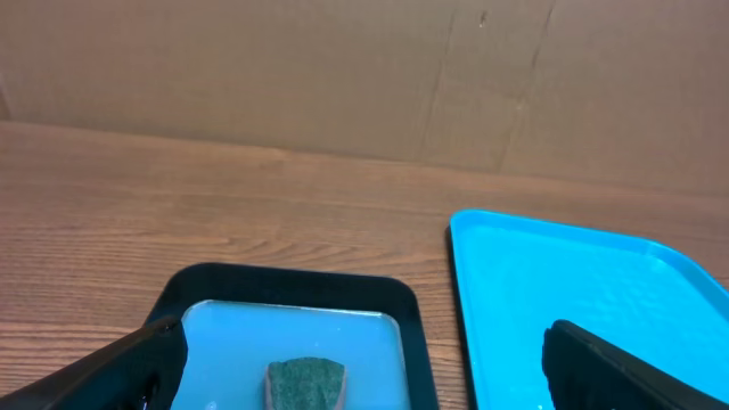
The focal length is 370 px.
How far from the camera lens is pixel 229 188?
47.1 cm

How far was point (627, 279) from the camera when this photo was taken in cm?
41.3

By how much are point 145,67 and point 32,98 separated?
7.16 inches

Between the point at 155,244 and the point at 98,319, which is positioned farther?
the point at 155,244

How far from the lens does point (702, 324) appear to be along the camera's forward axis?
367 mm

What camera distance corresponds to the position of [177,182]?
46.4cm

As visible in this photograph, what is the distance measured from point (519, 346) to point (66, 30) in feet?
2.231

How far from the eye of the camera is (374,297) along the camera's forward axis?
0.304m

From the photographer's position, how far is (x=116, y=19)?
0.502 m

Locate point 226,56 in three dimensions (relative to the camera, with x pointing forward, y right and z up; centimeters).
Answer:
(53.2, -20.2, 21.7)

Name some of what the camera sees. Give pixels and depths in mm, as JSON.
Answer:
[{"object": "tray", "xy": [571, 284], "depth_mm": 393}]

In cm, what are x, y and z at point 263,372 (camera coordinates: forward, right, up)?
(25.4, -7.0, -11.5)

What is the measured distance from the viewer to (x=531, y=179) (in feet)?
2.090

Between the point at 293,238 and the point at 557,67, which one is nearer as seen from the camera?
the point at 293,238

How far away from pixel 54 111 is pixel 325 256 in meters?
0.510

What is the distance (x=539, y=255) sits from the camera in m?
0.431

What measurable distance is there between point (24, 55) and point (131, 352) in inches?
26.28

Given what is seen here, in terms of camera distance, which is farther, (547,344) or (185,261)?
(185,261)
